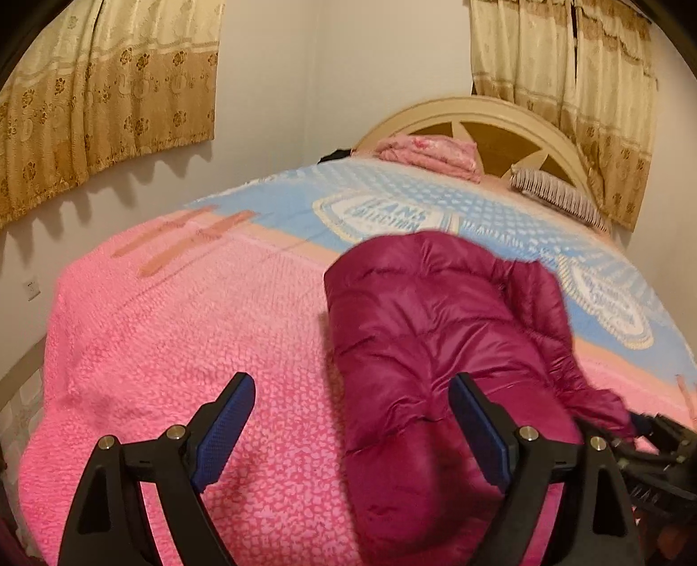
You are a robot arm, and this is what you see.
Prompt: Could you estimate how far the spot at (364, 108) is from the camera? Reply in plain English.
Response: About 1706 mm.

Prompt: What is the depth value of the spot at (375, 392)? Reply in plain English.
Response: That's 144 mm.

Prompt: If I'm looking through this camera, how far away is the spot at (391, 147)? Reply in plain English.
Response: The depth is 1349 mm.

